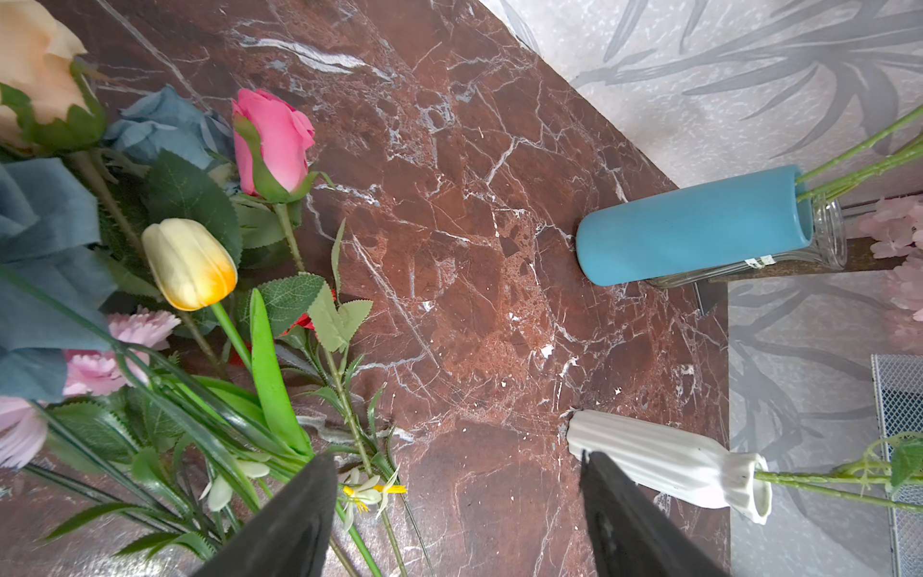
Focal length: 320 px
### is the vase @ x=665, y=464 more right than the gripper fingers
yep

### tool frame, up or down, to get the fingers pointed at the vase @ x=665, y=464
Move down.

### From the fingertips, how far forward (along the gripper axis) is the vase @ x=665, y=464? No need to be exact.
About 14 cm, forward only.

